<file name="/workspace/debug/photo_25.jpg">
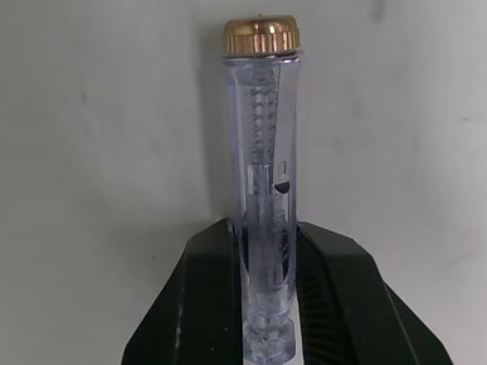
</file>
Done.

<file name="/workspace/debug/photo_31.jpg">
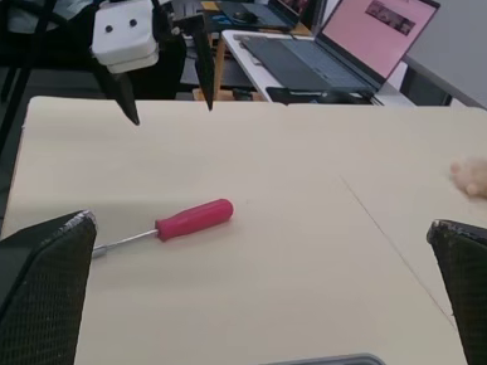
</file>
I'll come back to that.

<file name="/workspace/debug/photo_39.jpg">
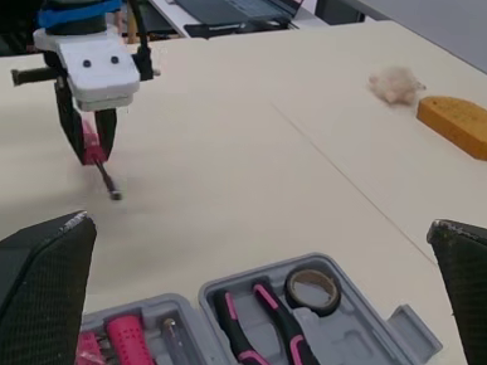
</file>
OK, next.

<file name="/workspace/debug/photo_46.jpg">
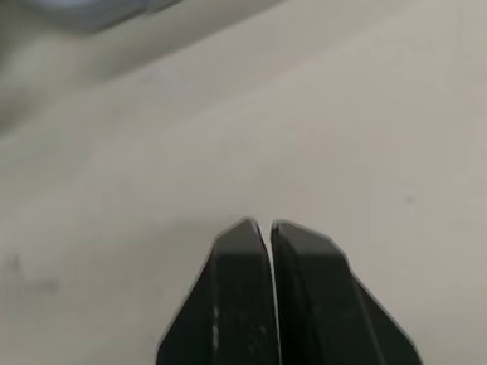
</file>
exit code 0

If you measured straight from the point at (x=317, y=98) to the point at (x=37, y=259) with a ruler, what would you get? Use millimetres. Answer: 83 mm
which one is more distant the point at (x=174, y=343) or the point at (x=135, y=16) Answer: the point at (x=135, y=16)
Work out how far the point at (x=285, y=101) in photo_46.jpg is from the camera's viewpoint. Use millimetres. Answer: 132 mm
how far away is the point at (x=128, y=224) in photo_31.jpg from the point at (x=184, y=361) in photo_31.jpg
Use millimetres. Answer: 174 mm
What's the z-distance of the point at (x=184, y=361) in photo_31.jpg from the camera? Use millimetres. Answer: 362 mm
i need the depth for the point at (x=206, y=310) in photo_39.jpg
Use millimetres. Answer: 358 mm
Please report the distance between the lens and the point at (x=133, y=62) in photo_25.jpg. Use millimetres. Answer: 84 mm
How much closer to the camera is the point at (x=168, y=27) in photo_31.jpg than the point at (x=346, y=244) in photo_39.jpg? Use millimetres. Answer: 71 mm
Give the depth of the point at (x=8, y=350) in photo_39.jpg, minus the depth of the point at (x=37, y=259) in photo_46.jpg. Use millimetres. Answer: -55 mm
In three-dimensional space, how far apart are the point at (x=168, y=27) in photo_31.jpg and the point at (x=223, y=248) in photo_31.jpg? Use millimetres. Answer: 213 mm
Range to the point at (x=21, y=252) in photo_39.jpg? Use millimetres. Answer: 71 mm
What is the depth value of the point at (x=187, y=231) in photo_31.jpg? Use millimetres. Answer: 488 mm
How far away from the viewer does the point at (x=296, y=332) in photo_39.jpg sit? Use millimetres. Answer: 347 mm
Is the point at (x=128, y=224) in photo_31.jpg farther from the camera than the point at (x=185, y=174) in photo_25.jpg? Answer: yes
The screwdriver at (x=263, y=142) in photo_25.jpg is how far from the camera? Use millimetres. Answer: 89 mm
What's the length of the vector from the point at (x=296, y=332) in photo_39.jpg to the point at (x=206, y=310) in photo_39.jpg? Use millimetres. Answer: 68 mm
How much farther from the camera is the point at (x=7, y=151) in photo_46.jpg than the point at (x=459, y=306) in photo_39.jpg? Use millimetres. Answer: 26 mm
